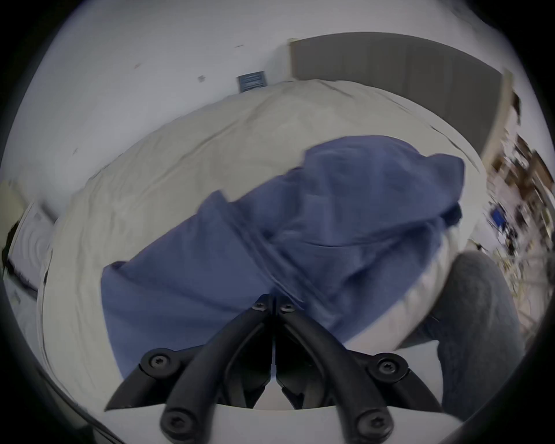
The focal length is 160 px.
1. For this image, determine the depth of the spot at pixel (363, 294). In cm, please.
11 cm.
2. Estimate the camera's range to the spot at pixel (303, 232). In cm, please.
It's about 15 cm away.
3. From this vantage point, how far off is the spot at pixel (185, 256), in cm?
Around 15 cm.
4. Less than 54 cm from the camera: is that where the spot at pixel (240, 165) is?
Yes.
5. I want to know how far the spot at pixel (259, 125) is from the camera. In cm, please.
The depth is 31 cm.
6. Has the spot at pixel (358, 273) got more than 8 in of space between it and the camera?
No.
